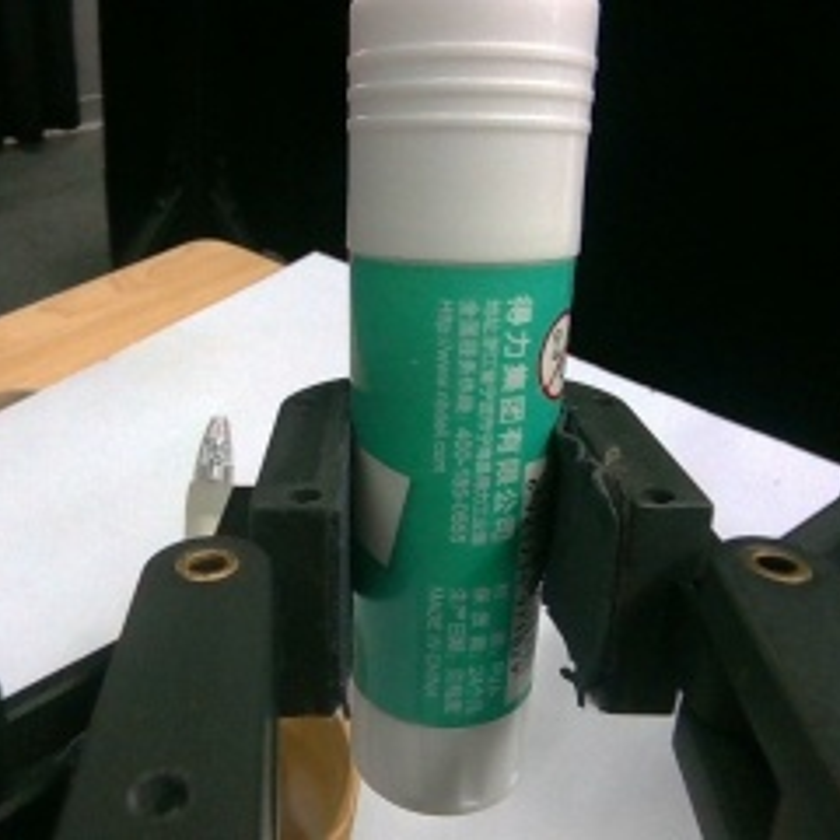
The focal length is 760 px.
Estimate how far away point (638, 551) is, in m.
0.074
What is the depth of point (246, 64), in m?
1.184
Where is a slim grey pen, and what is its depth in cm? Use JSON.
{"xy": [218, 463], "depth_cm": 17.9}
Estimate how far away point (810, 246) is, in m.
0.679
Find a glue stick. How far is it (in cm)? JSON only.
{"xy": [470, 68], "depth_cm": 7.6}
